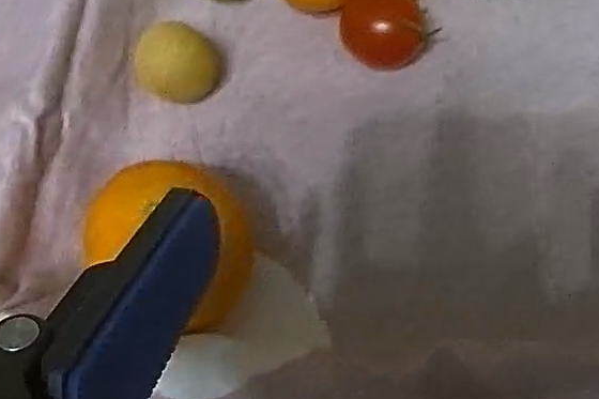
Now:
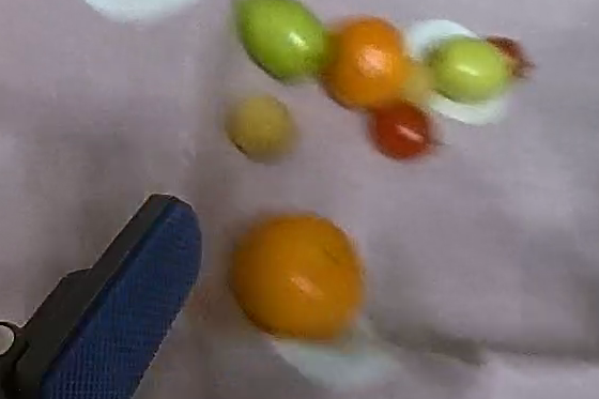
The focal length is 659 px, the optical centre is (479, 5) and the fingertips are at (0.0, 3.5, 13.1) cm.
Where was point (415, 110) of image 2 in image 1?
out of view
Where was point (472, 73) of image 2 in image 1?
out of view
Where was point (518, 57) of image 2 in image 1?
out of view
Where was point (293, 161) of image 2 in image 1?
[224, 93]
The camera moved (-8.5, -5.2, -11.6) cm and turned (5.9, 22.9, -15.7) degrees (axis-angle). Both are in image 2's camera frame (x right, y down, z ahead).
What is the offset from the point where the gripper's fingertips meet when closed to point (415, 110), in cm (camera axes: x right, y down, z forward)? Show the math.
In image 1: out of view, so can't triangulate
Depth ≈ 30.9 cm
Right of the camera = (x − centre x) × depth ÷ focal length = (415 − 479) × 30.9 ÷ 659 = -3.0 cm
Down from the camera = (y − centre y) × depth ÷ focal length = (110 − 5) × 30.9 ÷ 659 = 4.9 cm
From the fingertips = (right, down, depth) − fingertips = (-3.0, 4.9, 30.9) − (0.0, 3.5, 13.1) = (-3.0, 1.4, 17.8) cm
Would the fingertips close on that exact spot? no
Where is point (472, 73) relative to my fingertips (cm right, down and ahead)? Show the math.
In image 1: out of view, so can't triangulate
Depth ≈ 34.9 cm
Right of the camera = (x − centre x) × depth ÷ focal length = (472 − 479) × 34.9 ÷ 659 = -0.4 cm
Down from the camera = (y − centre y) × depth ÷ focal length = (73 − 5) × 34.9 ÷ 659 = 3.6 cm
From the fingertips = (right, down, depth) − fingertips = (-0.4, 3.6, 34.9) − (0.0, 3.5, 13.1) = (-0.4, 0.1, 21.8) cm
Would the fingertips close on that exact spot? no
